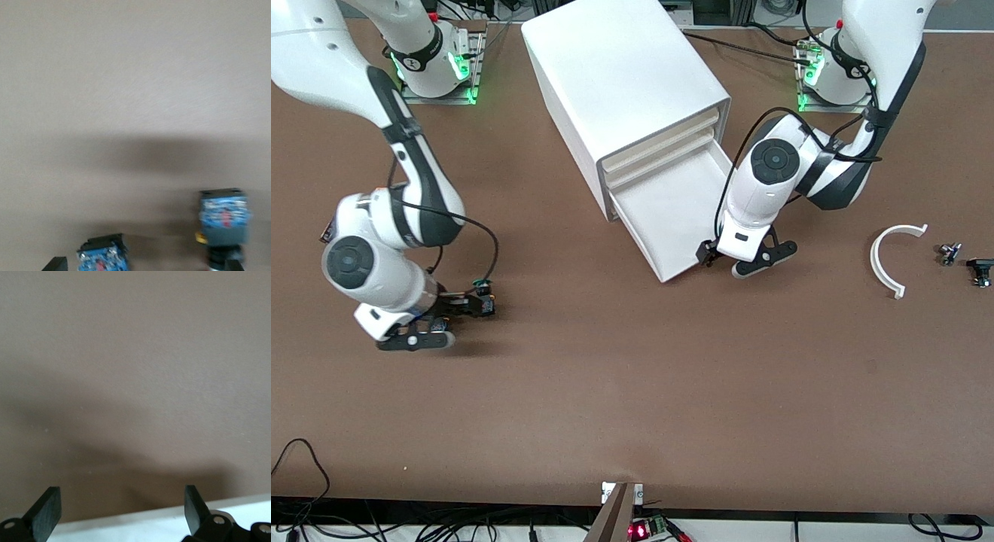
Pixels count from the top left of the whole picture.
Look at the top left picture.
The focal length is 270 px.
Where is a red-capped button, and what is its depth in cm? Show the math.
Location: (223, 237)
Edges: (195, 236), (245, 242)
Size in the image = √((245 - 195)² + (242 - 236)²) = 50 px
Physical size ≈ 4.0 cm
Distance from the camera = focal length · physical size / size in the image = 270 · 4.0 / 50 = 21.6 cm
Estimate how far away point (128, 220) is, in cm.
23.5
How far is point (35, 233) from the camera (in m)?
0.24
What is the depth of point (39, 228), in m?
0.24
